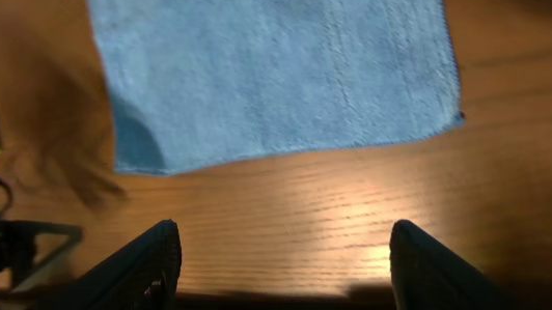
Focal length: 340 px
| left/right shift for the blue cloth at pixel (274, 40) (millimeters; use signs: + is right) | -6 |
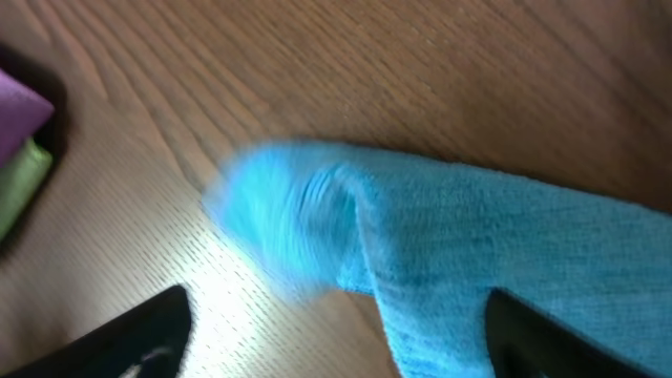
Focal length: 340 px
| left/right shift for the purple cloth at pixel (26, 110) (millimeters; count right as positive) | -193 |
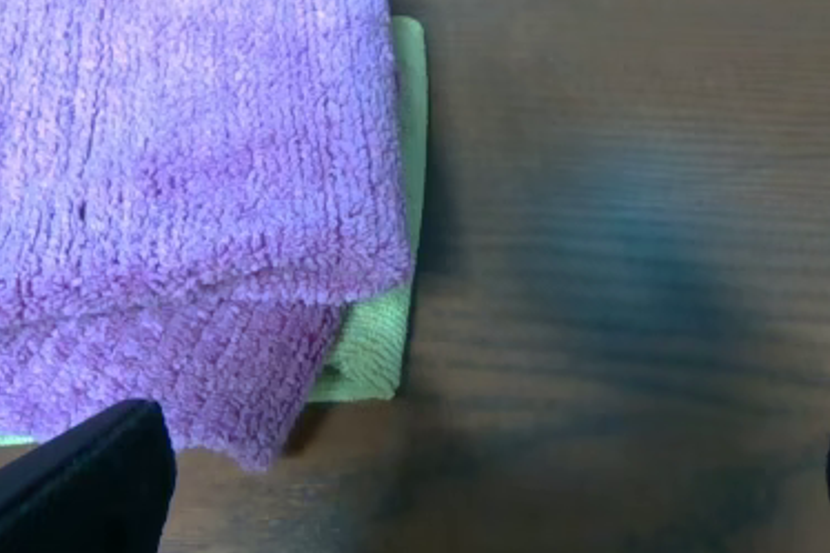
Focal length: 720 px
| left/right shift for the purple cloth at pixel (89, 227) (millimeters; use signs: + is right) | -84 |
